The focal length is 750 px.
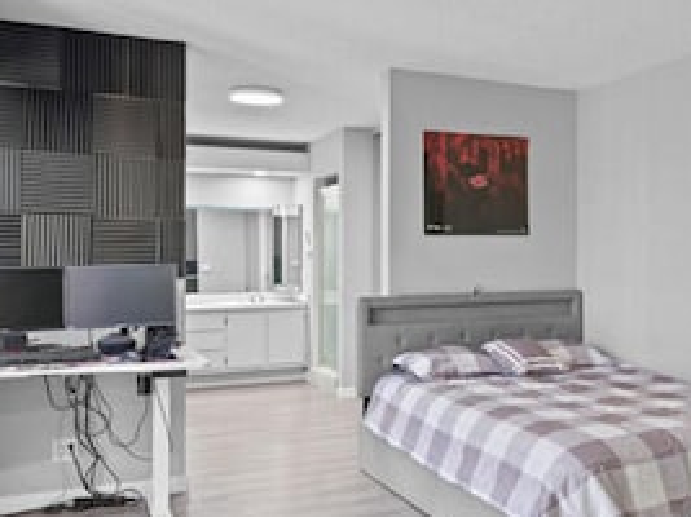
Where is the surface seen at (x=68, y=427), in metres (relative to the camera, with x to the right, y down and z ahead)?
(-1.45, 0.91, 4.21)

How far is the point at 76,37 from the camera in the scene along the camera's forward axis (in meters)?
4.21

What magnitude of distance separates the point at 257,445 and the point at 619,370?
100 inches

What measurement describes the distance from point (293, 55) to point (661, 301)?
8.97ft

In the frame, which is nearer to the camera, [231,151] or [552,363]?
[552,363]

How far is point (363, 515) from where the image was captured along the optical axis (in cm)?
390

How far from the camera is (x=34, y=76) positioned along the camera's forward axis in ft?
13.6

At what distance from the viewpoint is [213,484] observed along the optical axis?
4.48 meters

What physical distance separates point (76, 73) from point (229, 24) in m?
0.89

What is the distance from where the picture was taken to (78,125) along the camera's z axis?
4.22m

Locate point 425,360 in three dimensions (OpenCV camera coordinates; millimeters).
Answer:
(492, 602, 4369)

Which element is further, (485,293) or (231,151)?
(231,151)

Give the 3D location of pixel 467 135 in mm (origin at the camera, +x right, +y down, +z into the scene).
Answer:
(837, -827, 4943)

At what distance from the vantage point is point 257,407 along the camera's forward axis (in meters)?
6.64

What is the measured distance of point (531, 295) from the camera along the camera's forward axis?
509 cm

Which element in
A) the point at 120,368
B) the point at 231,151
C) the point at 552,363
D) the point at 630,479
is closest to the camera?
the point at 630,479

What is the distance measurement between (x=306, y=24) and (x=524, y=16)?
3.70 ft

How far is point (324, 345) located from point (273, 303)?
0.69 m

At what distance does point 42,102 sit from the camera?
13.7ft

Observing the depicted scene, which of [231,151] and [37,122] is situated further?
[231,151]

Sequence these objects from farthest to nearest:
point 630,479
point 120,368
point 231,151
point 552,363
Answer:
point 231,151
point 552,363
point 120,368
point 630,479

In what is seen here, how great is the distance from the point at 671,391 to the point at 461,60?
7.59 feet

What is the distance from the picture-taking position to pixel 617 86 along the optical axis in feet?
16.1
